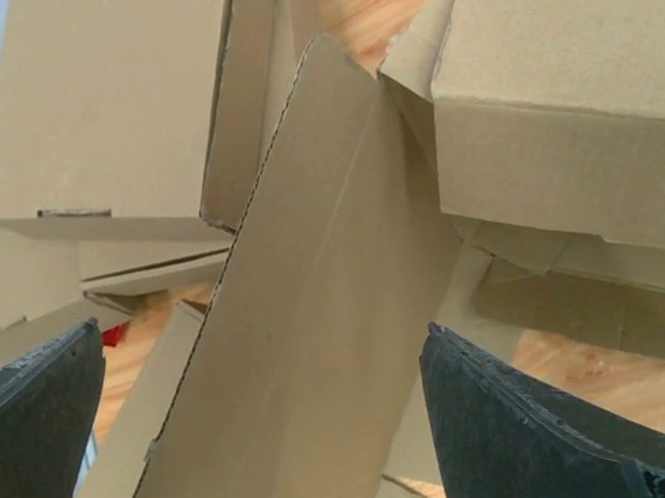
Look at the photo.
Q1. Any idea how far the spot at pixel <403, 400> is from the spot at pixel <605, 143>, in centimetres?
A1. 27.7 cm

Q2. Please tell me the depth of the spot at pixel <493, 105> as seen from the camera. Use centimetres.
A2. 18.7 cm

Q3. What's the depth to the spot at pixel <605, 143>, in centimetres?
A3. 18.6 cm

